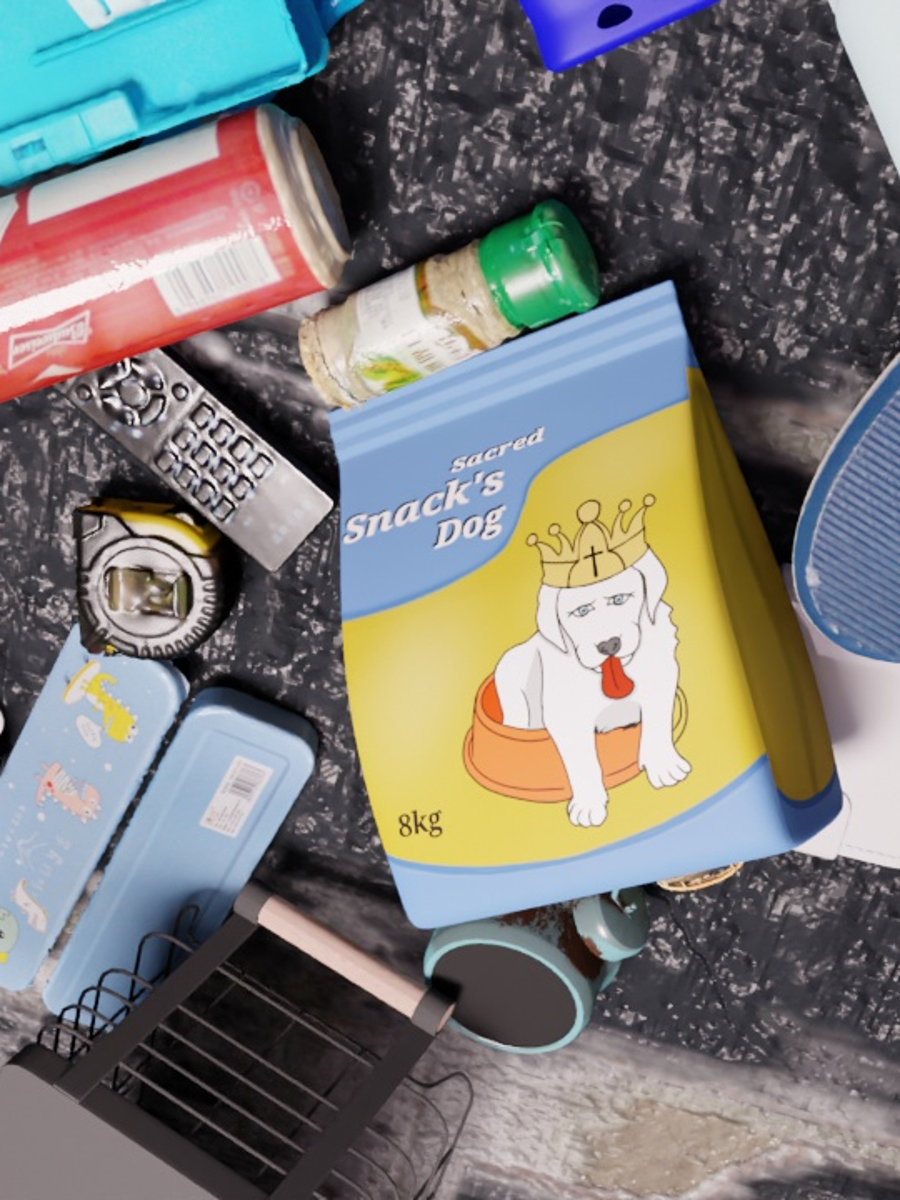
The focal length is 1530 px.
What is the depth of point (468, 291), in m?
0.541
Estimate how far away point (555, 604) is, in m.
0.522
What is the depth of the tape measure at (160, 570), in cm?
63.0
